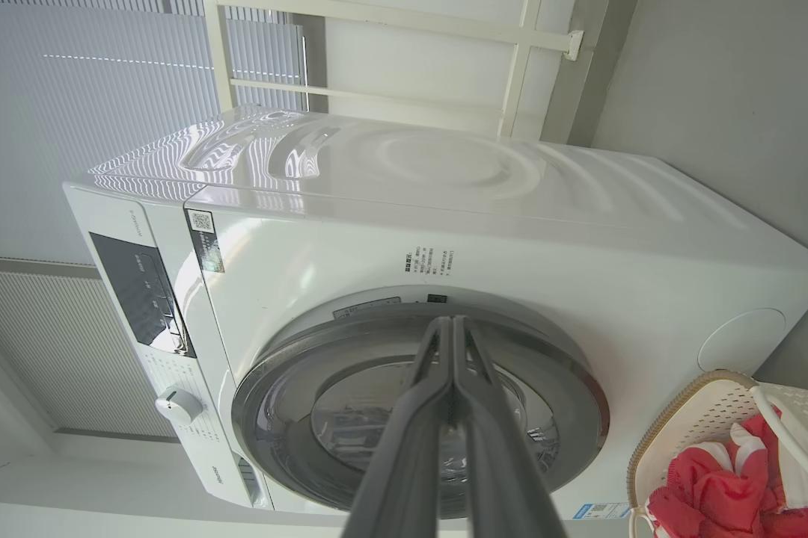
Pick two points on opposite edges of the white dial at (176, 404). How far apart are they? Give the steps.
Physical size ≈ 6.0 cm
Edge pixels: (163, 391), (192, 420)
Apparent size = √((192 - 163)² + (420 - 391)²) = 41 px
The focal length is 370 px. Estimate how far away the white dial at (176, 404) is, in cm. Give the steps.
Depth = focal length · physical size / apparent size = 370 · 6.0 / 41 = 54.1 cm
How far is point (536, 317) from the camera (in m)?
0.409
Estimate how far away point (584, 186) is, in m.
0.519
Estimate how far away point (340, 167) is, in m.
0.474
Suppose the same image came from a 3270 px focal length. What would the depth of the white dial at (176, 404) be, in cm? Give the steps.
Depth = focal length · physical size / apparent size = 3270 · 6.0 / 41 = 478.5 cm
